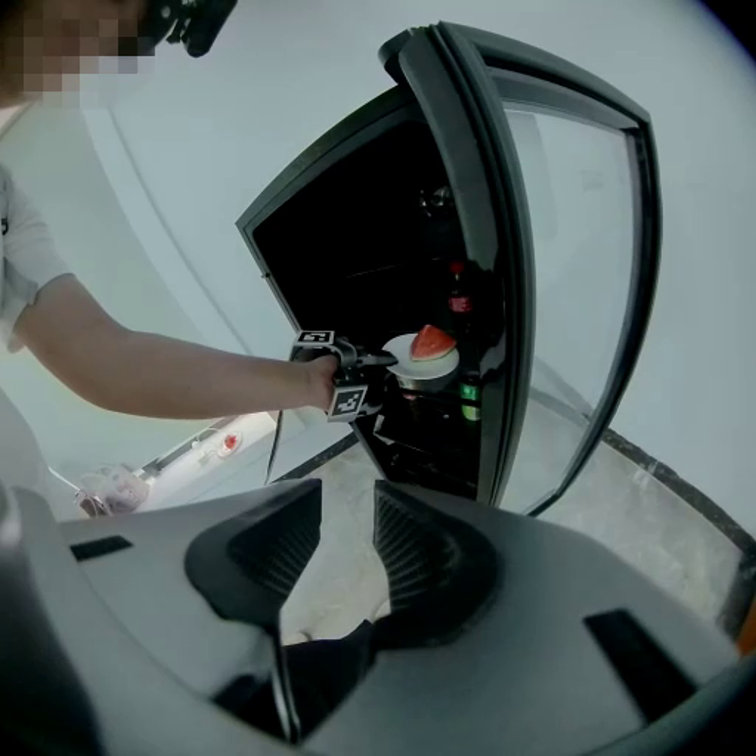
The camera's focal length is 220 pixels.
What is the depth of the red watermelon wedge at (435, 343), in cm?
42.5
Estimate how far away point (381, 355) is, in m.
0.402
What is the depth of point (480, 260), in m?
0.131
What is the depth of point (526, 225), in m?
0.097
